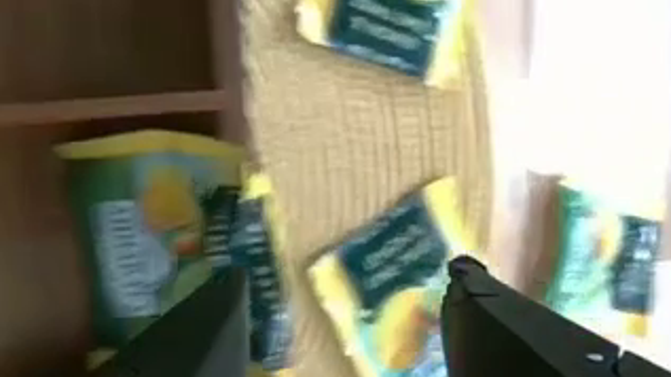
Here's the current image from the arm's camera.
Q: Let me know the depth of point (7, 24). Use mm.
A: about 170 millimetres
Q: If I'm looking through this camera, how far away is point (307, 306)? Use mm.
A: about 235 millimetres
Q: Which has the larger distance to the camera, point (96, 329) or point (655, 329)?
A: point (655, 329)
